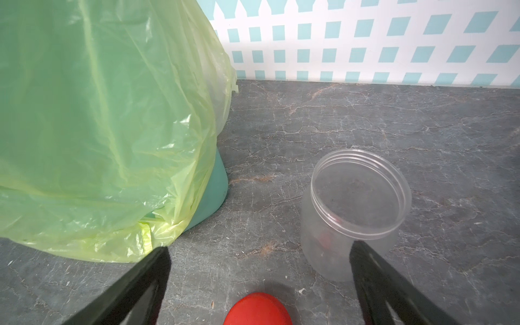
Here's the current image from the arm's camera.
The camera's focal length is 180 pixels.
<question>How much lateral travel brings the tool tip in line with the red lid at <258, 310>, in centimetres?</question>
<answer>0.2 centimeters right</answer>
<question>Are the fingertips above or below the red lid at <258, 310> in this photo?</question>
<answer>above</answer>
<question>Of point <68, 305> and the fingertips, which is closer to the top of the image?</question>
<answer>the fingertips</answer>
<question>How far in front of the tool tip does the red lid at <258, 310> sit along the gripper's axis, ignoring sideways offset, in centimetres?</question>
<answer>~3.1 centimeters</answer>
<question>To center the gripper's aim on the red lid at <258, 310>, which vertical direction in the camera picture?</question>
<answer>down</answer>
